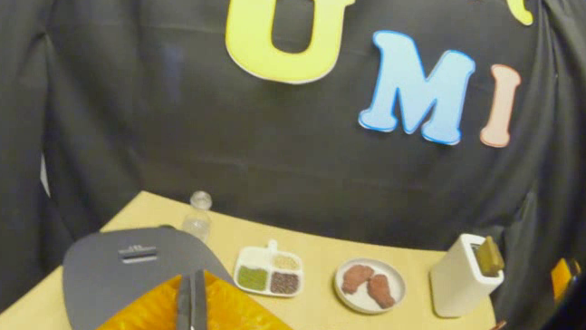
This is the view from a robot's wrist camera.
[request] Camera-to-rice cooker near 132,264 range in cm?
[reply] 31.2cm.
[request] I'm trying to figure out if the spot at 308,212 or the spot at 18,6 is closer to the camera. Which?
[reply] The closer one is the spot at 18,6.
[request] From the rice cooker near 132,264, how far is the spot at 237,202 in cm?
[reply] Looks like 55.3cm.
[request] Which sits further from the lens, the spot at 440,146 or the spot at 255,56?
[reply] I think the spot at 440,146.
